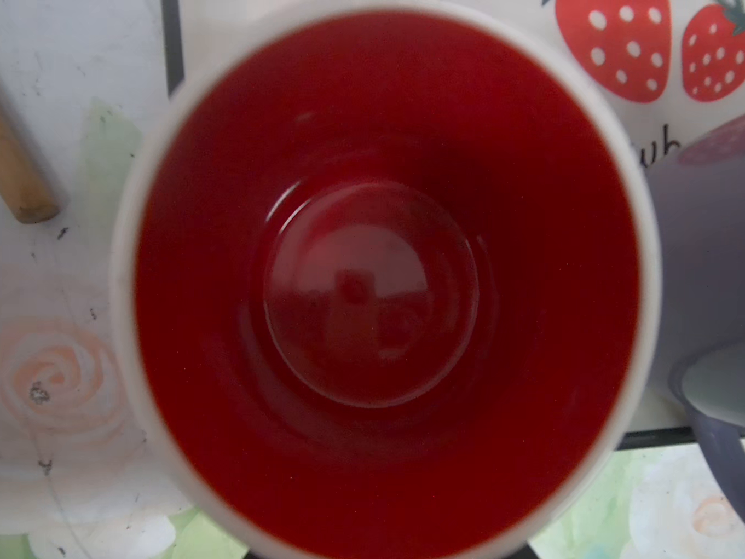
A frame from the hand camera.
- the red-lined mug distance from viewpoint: 12.6 cm
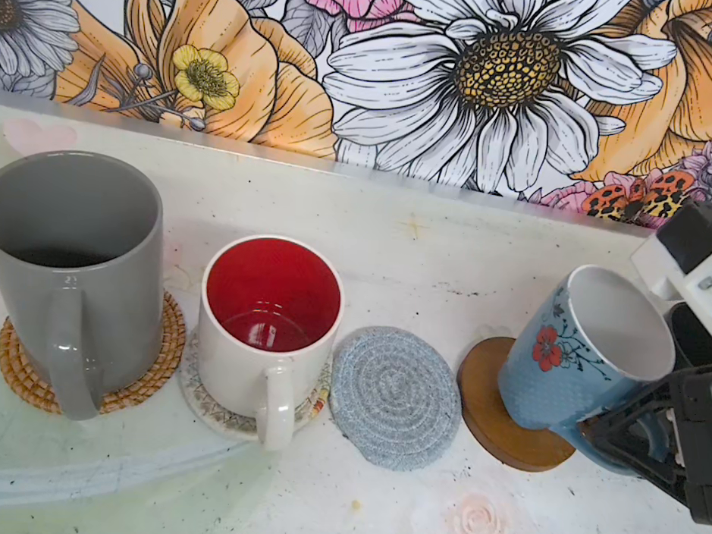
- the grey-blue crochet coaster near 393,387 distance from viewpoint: 38.8 cm
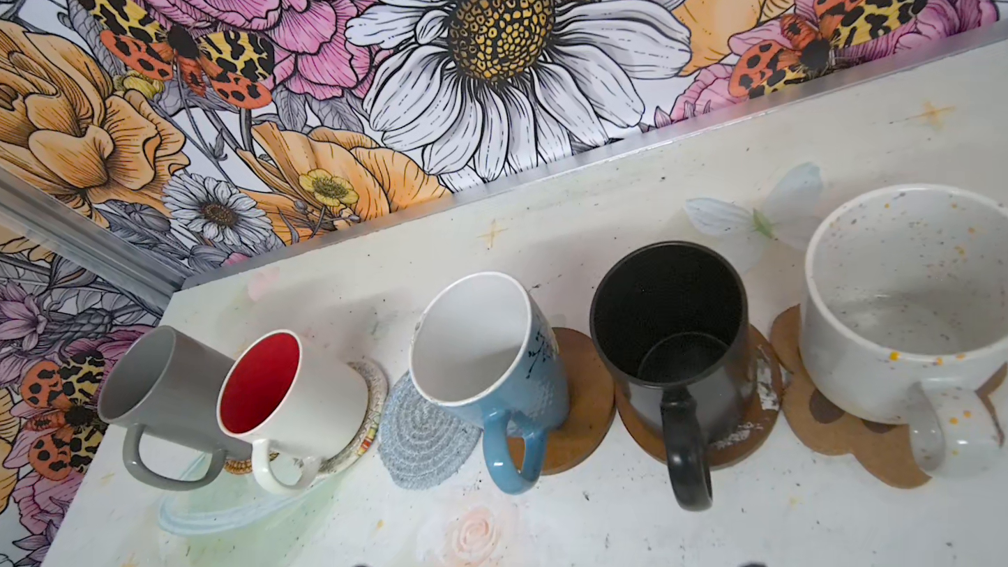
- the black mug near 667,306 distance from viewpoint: 30.3 cm
